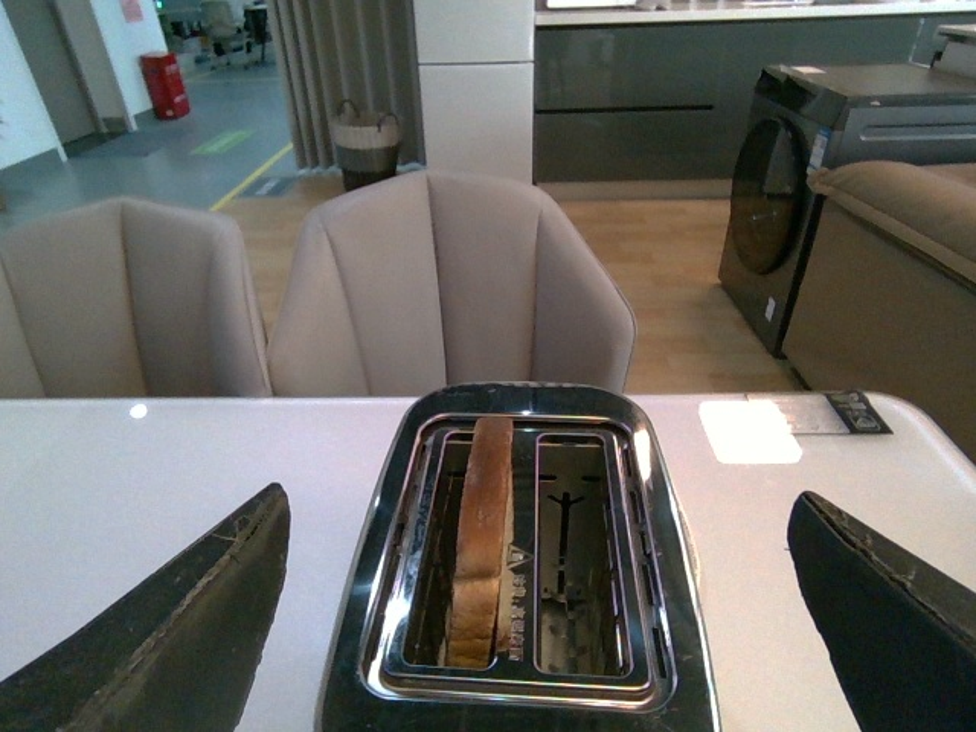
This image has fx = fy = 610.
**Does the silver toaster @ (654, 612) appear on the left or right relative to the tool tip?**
right

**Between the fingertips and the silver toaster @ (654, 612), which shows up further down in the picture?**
the silver toaster @ (654, 612)

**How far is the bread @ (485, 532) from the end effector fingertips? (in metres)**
0.147 m

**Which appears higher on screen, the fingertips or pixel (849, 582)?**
the fingertips

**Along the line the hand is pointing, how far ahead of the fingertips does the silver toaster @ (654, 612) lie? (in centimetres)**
9.4 cm

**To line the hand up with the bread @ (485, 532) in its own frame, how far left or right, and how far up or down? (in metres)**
0.009 m to the left, 0.106 m down

